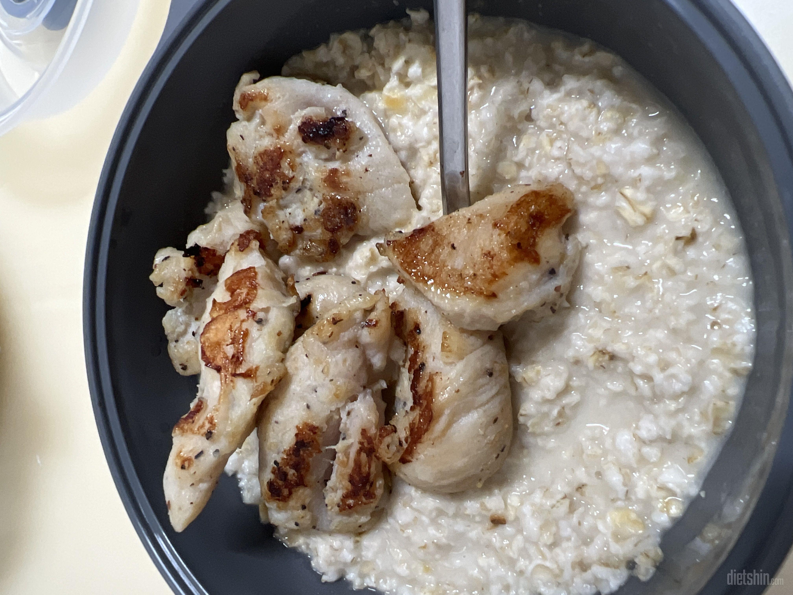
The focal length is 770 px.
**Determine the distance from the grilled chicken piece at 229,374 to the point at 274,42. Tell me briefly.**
Roughly 9.1 cm.

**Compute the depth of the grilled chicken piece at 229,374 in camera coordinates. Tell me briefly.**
Depth: 18.9 cm.

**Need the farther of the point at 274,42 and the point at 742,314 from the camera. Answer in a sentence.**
The point at 274,42 lies farther out.

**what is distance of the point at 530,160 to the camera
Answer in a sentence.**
Its depth is about 19.4 cm.

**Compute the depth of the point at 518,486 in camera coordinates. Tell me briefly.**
Looks like 19.6 cm.

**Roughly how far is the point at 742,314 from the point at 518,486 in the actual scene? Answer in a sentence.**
It comes to 6.8 cm.

